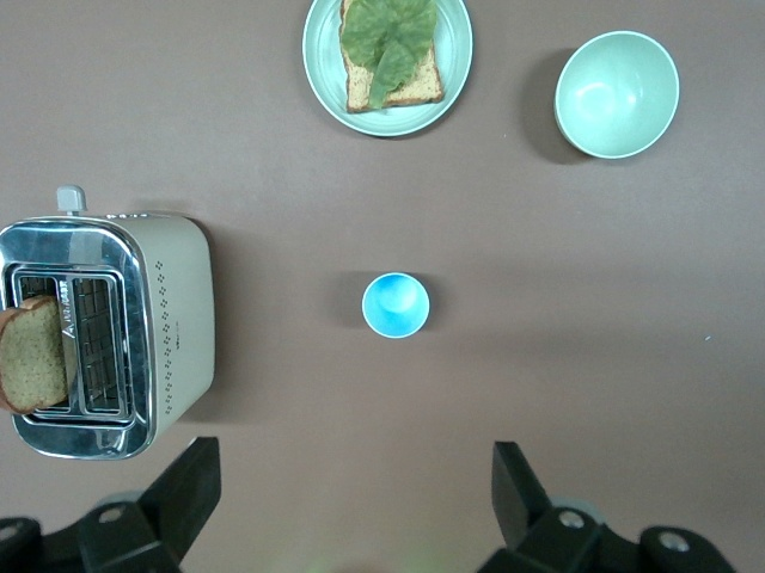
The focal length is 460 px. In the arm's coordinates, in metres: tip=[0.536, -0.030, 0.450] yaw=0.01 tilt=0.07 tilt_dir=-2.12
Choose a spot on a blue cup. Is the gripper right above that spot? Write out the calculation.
Blue cup: pixel (395, 303)
Spot straight below the gripper: (390, 289)
Error right in the picture ≈ 0.005 m
Error up in the picture ≈ -0.018 m
Picture right, in the arm's axes = (cos(yaw), sin(yaw)) = (cos(0.01), sin(0.01)) = (1.000, 0.010)
Picture up, in the arm's axes = (-sin(yaw), cos(yaw)) = (-0.010, 1.000)
Move = error right × picture right + error up × picture up = 0.005 × (1.000, 0.010) + (-0.018) × (-0.010, 1.000) = (0.005, -0.018) m
Goal = tip + move = (0.536, -0.030) + (0.005, -0.018) = (0.541, -0.048) m
Distance to move = √(0.005² + (-0.018)²) = 0.019 m
Lined up (within 0.02 m)? 0.019 < 0.02, so yes
